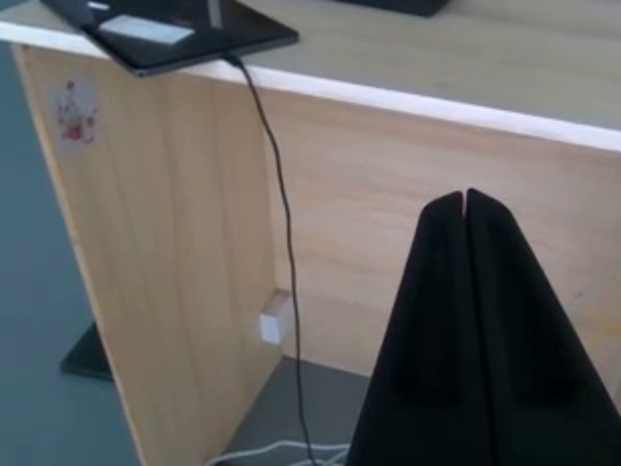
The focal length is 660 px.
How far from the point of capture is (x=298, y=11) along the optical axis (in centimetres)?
72.5

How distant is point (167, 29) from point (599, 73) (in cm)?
40.8

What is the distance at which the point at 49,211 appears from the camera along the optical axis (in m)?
2.053

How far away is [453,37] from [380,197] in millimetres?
571

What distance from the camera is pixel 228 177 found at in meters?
1.155

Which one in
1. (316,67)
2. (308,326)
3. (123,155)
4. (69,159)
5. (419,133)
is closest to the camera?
(316,67)

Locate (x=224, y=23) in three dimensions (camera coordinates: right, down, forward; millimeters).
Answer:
(-77, -201, 668)

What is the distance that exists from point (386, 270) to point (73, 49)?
78.1 cm

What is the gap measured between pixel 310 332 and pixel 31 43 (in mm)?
949

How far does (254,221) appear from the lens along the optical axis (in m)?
1.285

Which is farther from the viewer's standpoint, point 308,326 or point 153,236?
point 308,326

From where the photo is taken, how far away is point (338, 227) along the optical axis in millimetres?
1294

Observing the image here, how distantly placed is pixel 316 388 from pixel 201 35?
1012mm

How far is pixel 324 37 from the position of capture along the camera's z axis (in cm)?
66.6

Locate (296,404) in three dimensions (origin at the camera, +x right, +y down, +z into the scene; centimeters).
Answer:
(-1.7, 37.8, 146.7)

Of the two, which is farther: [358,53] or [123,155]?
[123,155]

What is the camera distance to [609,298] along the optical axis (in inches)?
45.28

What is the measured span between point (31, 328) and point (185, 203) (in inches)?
34.04

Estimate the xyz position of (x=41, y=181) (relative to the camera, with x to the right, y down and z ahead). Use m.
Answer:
(-0.778, -0.148, 2.156)

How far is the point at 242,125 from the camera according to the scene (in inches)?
45.31

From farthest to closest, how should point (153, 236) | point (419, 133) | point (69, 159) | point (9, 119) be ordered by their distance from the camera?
point (9, 119) > point (419, 133) > point (153, 236) > point (69, 159)

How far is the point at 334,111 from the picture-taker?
1150mm
